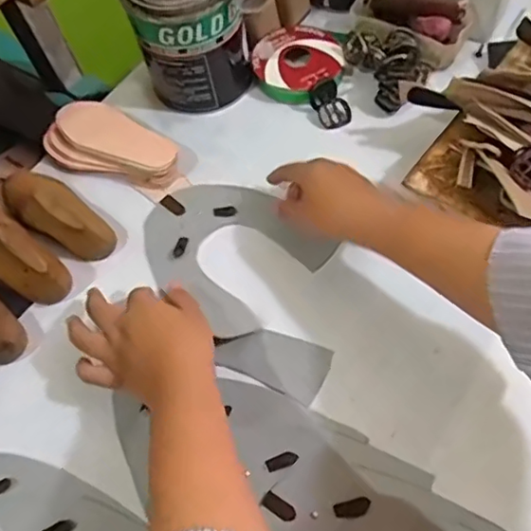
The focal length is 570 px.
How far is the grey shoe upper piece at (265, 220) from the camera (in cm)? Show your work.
Edge pixels: (144, 226), (262, 326)
Physical span: about 14.2 cm
Span in pixels = sqrt((262 - 144)^2 + (326 - 226)^2) = 155 px
Depth = focal length * physical span / span in pixels = 570 * 14.2 / 155 = 52.2 cm
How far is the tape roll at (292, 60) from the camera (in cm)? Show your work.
Edge pixels: (251, 63), (345, 63)
Physical span: about 10.2 cm
Span in pixels = 345 - 251 = 94 px
Depth = focal length * physical span / span in pixels = 570 * 10.2 / 94 = 61.9 cm
